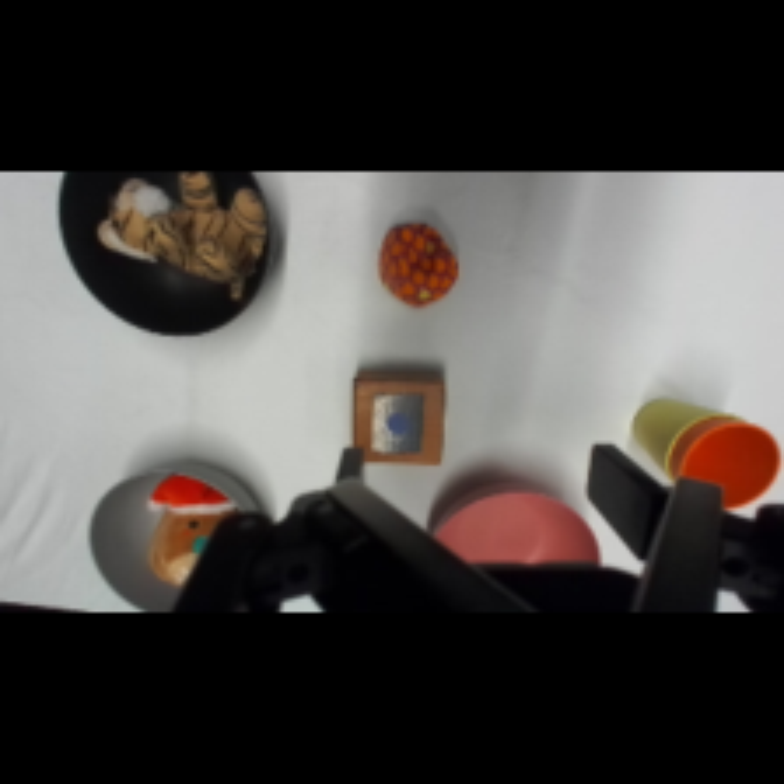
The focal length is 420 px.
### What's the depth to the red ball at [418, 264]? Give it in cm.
36.7 cm

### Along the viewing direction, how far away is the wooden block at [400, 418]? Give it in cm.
41.3 cm

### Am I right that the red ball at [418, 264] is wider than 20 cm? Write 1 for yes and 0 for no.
0

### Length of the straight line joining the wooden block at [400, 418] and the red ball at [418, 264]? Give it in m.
0.144 m

